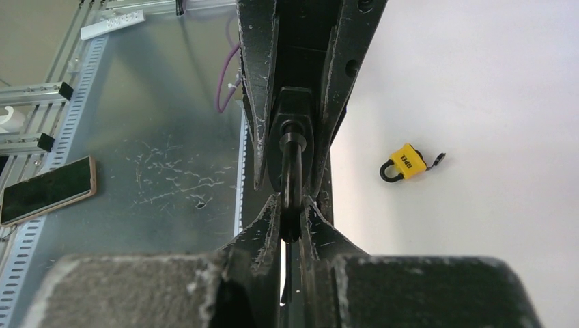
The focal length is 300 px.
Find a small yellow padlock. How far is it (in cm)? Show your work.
Position in the image: (407, 160)
Edges: (404, 145), (416, 173)
Size in pixels = sqrt((416 - 404)^2 + (173 - 145)^2) = 30 px
Actual size ≈ 4.6 cm
Depth = focal length * actual size / size in pixels = 300 * 4.6 / 30 = 46.0 cm
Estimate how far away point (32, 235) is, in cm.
48.3
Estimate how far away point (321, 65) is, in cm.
17.7
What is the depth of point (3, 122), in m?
0.57
